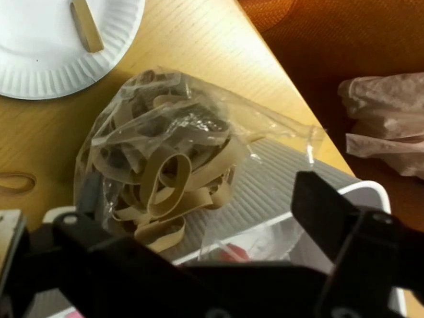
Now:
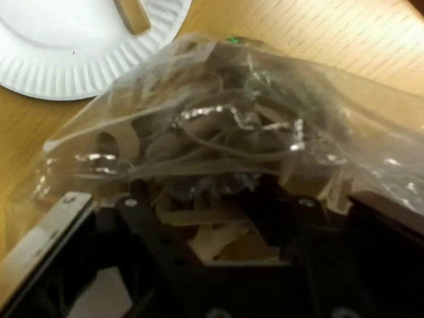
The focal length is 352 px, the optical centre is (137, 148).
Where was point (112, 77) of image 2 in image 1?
[70, 85]
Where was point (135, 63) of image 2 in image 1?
[90, 75]
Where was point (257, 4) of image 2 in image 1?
[181, 42]
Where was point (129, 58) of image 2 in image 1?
[84, 71]
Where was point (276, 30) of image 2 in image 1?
[192, 62]
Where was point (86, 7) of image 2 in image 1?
[51, 25]
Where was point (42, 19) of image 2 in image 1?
[12, 30]
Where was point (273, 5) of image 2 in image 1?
[191, 45]
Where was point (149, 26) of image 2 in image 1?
[102, 48]
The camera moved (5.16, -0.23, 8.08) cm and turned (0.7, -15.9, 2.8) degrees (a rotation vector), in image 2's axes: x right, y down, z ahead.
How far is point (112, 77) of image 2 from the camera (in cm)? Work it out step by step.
Match in image 1: (70, 85)
Lens distortion: small
Corrected for the turn = (70, 85) rotated by (-0.7, 15.9, -2.8) degrees = (166, 91)
Disparity in x = 166 - 112 = 54 px
Pixels from centre = 166 - 137 = 29 px
Depth = (focal length * move right - pixels from centre * move ahead) / disparity = (352 * 5.16 - 29 * 8.08) / 54 = (1816.32 - 234.32) / 54 = 1582 / 54 = 29.3 cm
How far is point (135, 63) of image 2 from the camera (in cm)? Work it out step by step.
Match in image 1: (90, 75)
Lens distortion: small
Corrected for the turn = (90, 75) rotated by (-0.7, 15.9, -2.8) degrees = (185, 79)
Disparity in x = 185 - 135 = 50 px
Pixels from centre = 185 - 137 = 48 px
Depth = (focal length * move right - pixels from centre * move ahead) / disparity = (352 * 5.16 - 48 * 8.08) / 50 = (1816.32 - 387.84) / 50 = 1428.48 / 50 = 28.6 cm
